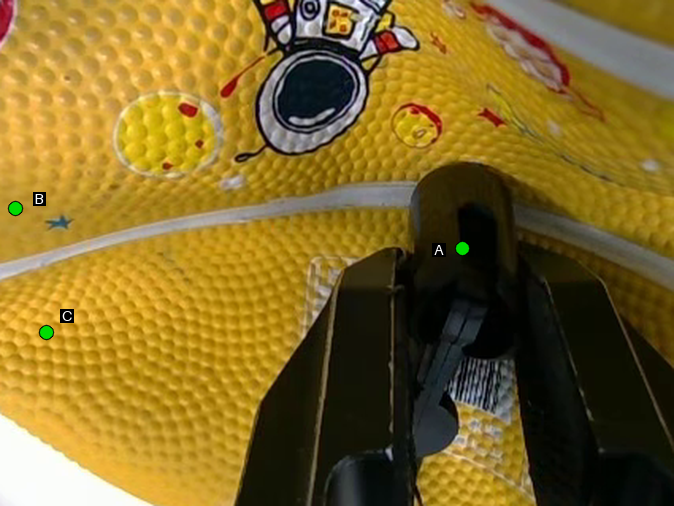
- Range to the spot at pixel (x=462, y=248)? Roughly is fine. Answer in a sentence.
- The estimated depth of the spot at pixel (x=462, y=248) from the camera is 9 cm.
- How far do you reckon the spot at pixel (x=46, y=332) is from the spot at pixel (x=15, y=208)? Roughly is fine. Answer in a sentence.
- Taking depth into account, the spot at pixel (x=46, y=332) and the spot at pixel (x=15, y=208) are 2 cm apart.
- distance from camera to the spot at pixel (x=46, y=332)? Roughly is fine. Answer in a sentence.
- The estimated depth of the spot at pixel (x=46, y=332) from the camera is 10 cm.
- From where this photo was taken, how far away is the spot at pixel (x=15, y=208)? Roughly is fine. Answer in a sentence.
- From where the picture was taken, the spot at pixel (x=15, y=208) is about 9 cm away.
